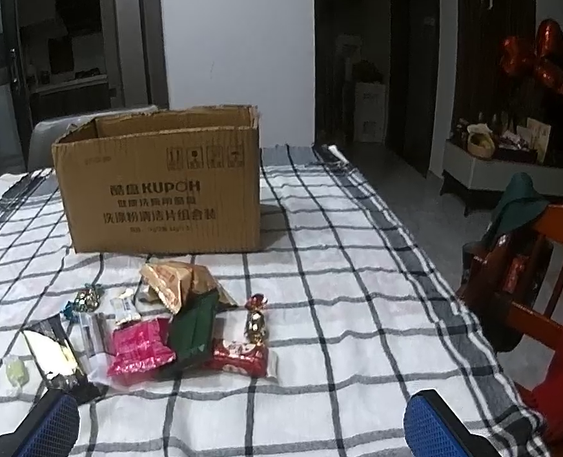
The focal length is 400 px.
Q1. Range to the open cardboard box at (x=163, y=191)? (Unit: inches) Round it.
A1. About 16 in

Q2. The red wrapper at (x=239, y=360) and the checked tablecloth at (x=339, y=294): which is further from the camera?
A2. The checked tablecloth

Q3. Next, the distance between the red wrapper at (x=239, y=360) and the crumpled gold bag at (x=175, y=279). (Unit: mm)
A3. About 104 mm

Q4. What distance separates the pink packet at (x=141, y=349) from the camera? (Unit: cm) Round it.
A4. About 29 cm

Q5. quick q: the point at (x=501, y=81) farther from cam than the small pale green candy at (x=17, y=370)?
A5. Yep

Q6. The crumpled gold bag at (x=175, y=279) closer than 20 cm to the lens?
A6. Nope

